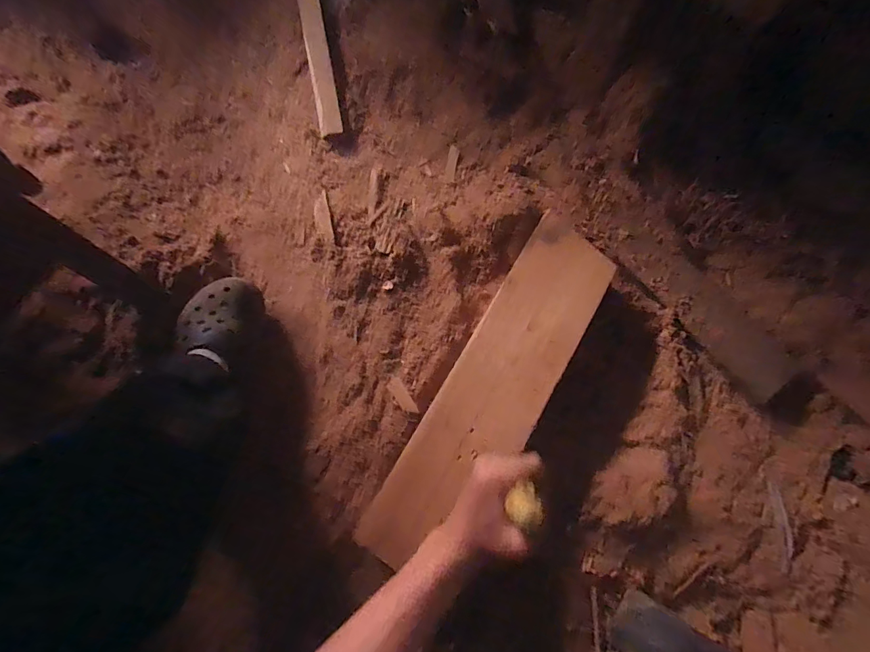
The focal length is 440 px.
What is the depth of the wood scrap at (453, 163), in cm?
72.3
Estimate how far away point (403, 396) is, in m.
0.58
